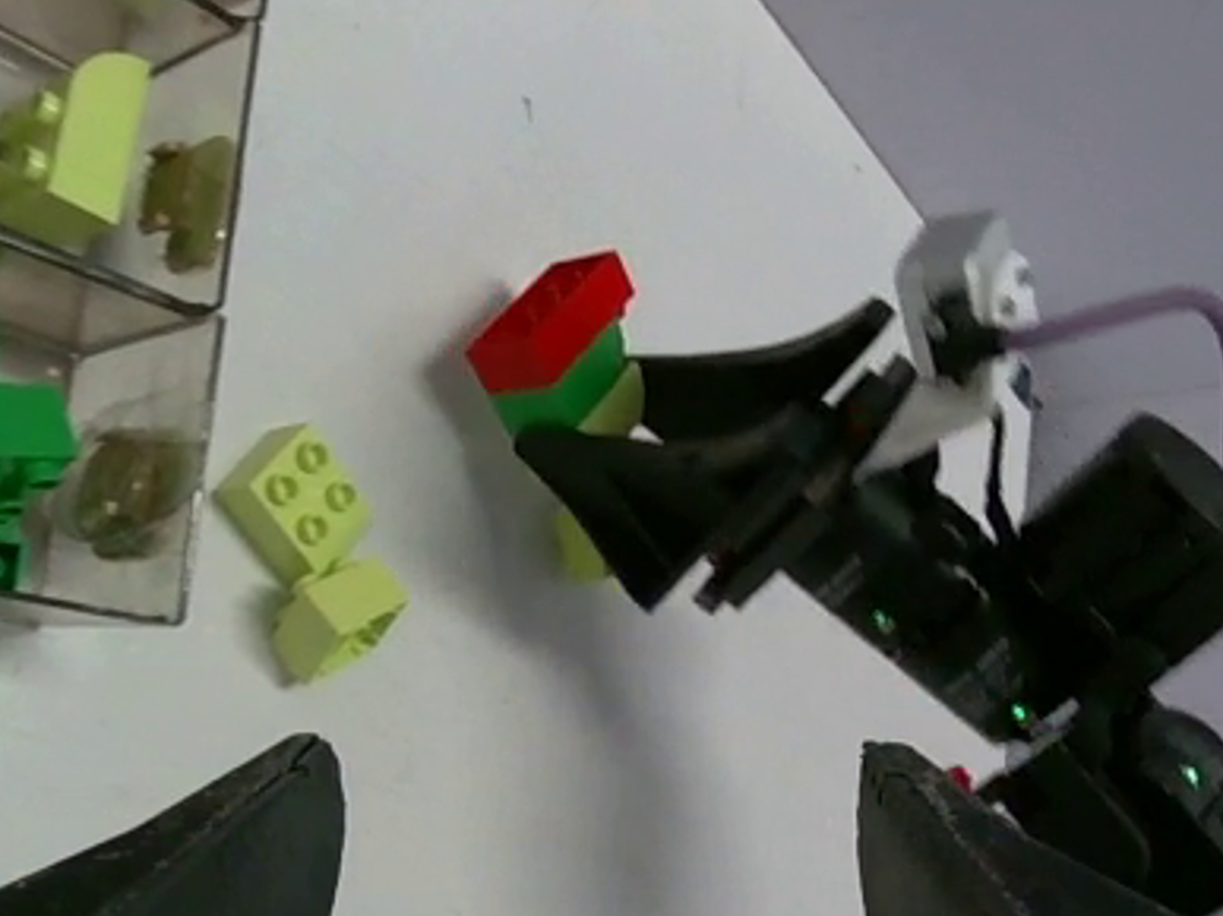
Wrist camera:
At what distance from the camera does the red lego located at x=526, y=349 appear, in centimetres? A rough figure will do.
About 43 centimetres from the camera.
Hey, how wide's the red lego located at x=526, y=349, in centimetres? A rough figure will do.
Around 3 centimetres, I'd say.
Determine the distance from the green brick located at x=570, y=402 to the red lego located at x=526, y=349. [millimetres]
Straight line: 27 millimetres.
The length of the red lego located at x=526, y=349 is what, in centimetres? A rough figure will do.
Maybe 7 centimetres.
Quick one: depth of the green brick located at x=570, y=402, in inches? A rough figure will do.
Looks like 18 inches.
